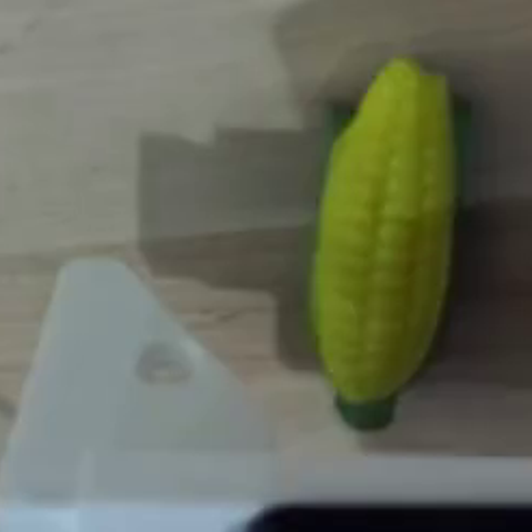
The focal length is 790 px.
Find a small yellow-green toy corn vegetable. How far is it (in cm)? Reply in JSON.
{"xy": [388, 241], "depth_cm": 17.8}
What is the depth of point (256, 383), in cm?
23.2
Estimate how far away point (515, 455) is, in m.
0.230
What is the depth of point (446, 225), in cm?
18.1
